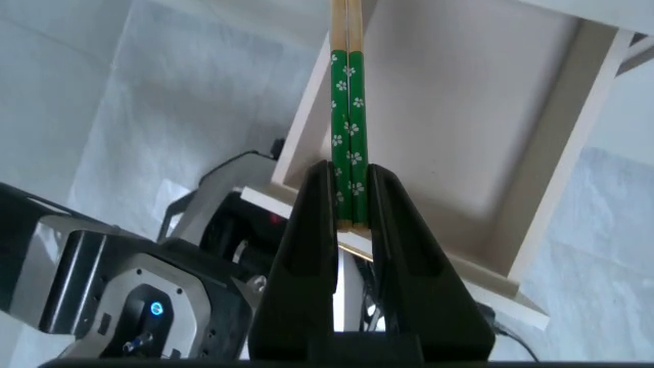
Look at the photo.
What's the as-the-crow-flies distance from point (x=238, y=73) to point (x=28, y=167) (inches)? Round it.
Somewhere around 28 inches.
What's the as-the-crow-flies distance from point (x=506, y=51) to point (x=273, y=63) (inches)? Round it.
Somewhere around 27 inches.
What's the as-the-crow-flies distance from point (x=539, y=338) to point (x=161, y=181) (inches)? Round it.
Somewhere around 49 inches.
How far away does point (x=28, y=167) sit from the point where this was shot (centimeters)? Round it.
The camera is 103 centimeters from point (x=28, y=167).
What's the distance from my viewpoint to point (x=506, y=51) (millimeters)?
Point (x=506, y=51) sits about 538 millimeters away.
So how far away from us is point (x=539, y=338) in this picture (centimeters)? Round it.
I'd say 88 centimeters.
